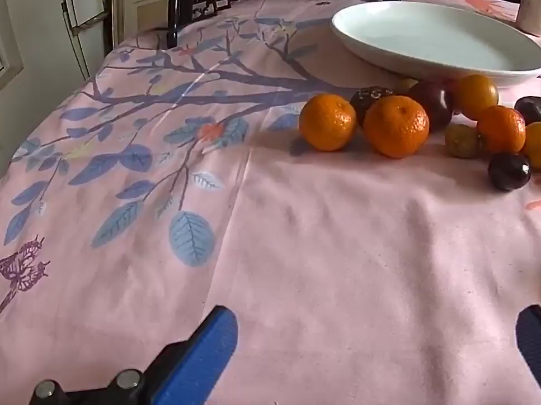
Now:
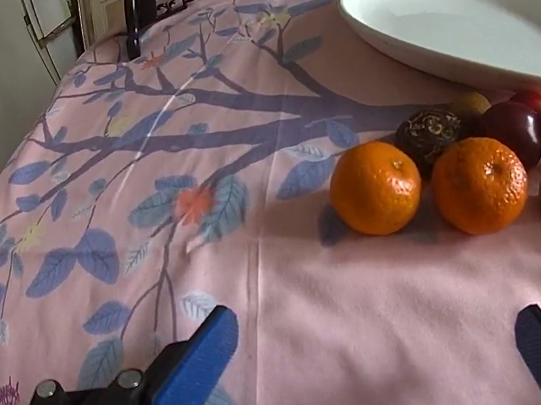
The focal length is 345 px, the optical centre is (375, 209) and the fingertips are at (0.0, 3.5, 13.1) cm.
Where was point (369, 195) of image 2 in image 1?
[320, 119]
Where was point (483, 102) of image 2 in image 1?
[413, 82]
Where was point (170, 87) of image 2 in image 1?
[201, 68]
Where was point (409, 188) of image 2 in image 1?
[347, 119]
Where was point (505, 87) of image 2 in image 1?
[435, 76]
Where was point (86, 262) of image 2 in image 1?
[126, 162]
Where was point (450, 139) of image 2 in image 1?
[380, 98]
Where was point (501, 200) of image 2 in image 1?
[403, 127]
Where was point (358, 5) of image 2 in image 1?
[344, 21]
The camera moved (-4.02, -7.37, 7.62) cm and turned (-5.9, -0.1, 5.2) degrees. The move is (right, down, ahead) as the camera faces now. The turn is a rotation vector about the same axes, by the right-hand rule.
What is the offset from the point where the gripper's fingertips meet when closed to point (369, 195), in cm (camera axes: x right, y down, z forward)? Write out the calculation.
Match in image 1: (320, 119)
Lens distortion: small
With the camera's turn undone = (320, 119) rotated by (5.9, 0.1, -5.2) degrees = (309, 86)
Shift in y = 86 - 195 = -109 px
Pixels from centre = 86 - 209 = -123 px
Depth = (focal length * move down - pixels from centre * move ahead) / shift = (345 * (-7.37) - (-123) * 7.62) / (-109) = (-2542.65 - (-937.26)) / (-109) = -1605.39 / (-109) = 14.7 cm
Right of the camera = (x - centre x) * depth / focal length = (369 - 375) * 14.7 / 345 = -0.3 cm
Down from the camera = (y - centre y) * depth / focal length = (195 - 209) * 14.7 / 345 = -0.6 cm
From the fingertips = (right, down, depth) - fingertips = (-0.3, -0.6, 14.7) - (0.0, 3.5, 13.1) = (-0.3, -4.1, 1.6) cm
Is that point where the fingertips would close? no
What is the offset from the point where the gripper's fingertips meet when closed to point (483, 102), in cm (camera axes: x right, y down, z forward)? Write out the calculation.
Match in image 1: (413, 82)
Lens distortion: small
With the camera's turn undone = (413, 82) rotated by (5.9, 0.1, -5.2) degrees = (401, 37)
Shift in x = 401 - 483 = -82 px
Pixels from centre = 401 - 375 = 26 px
Depth = (focal length * move right - pixels from centre * move ahead) / shift = (345 * (-4.02) - 26 * 7.62) / (-82) = (-1386.9 - 198.12) / (-82) = -1585.02 / (-82) = 19.3 cm
Right of the camera ~ 6.5 cm
Down from the camera ~ -6.5 cm
From the fingertips = (right, down, depth) - fingertips = (6.5, -6.5, 19.3) - (0.0, 3.5, 13.1) = (6.5, -10.0, 6.2) cm
Is that point where the fingertips would close? no
